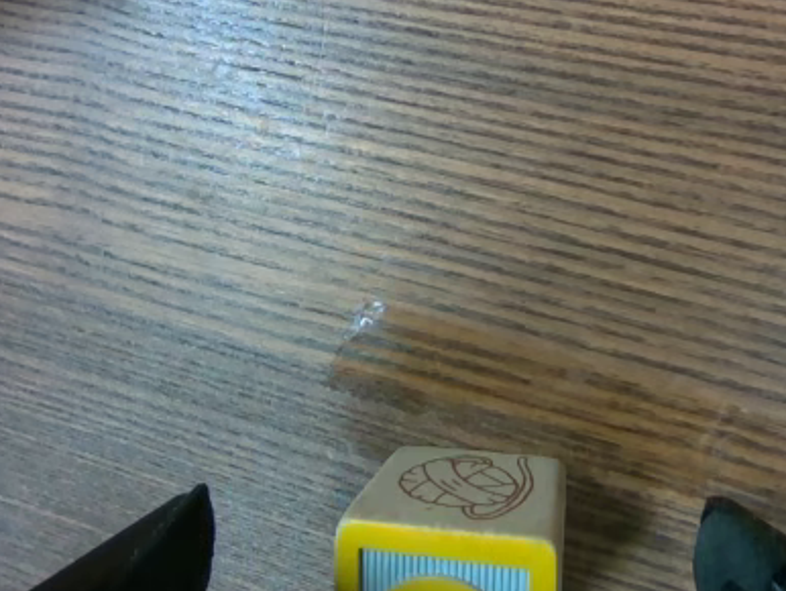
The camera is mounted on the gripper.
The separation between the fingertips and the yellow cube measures 13 millimeters.
